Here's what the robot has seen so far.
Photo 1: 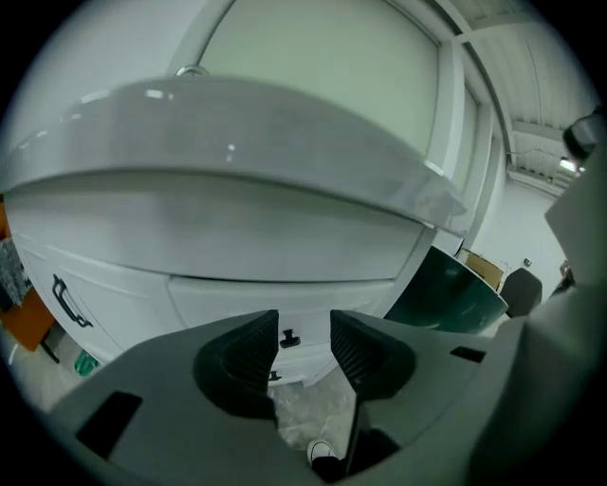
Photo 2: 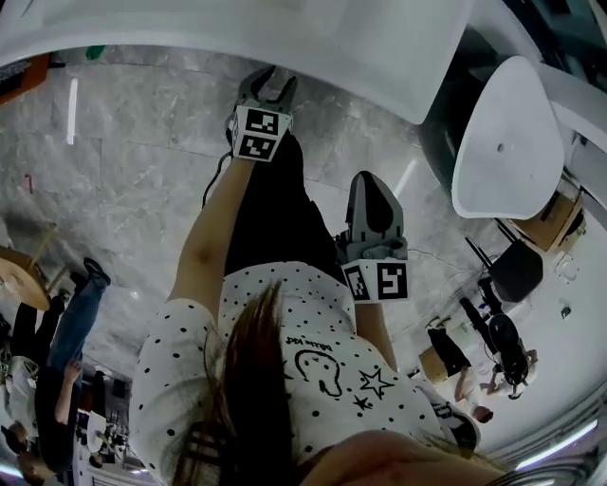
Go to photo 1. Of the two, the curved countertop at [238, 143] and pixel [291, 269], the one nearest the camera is the curved countertop at [238, 143].
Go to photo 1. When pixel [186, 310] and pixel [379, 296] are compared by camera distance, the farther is pixel [379, 296].
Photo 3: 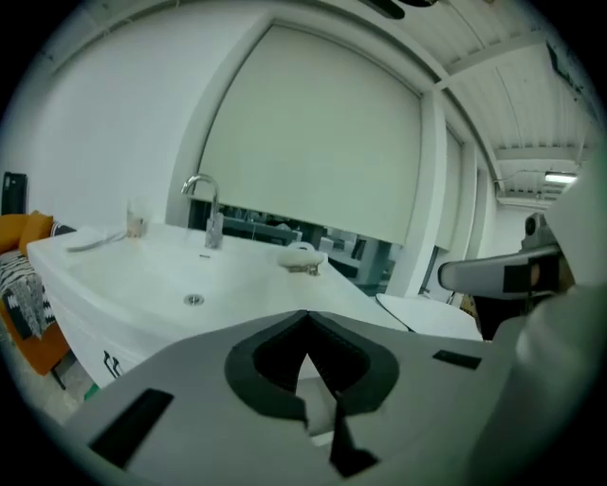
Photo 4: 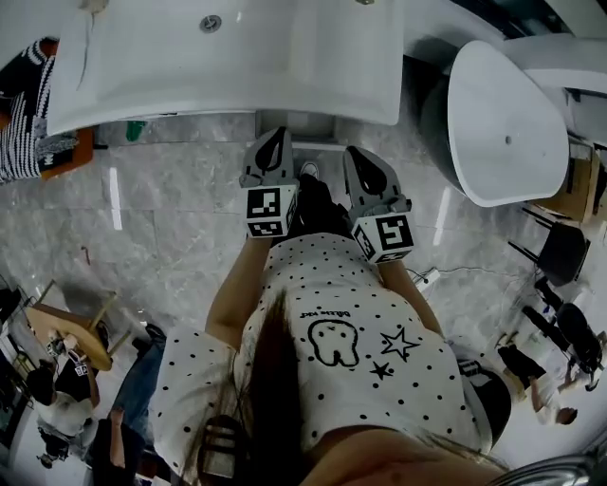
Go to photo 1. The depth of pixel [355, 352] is 6.7 cm.
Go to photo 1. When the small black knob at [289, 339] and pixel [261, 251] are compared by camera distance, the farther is the small black knob at [289, 339].
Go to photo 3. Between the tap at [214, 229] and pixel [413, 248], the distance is 136.4 cm.
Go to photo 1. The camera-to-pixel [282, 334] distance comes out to 19.1 cm.
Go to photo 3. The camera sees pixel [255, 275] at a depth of 42.9 cm.
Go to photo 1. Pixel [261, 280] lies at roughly 13.8 cm from the camera.
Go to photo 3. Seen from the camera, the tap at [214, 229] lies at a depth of 46.2 cm.
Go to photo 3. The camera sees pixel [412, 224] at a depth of 106.4 cm.
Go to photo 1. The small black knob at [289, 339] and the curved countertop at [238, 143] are 23.6 cm apart.
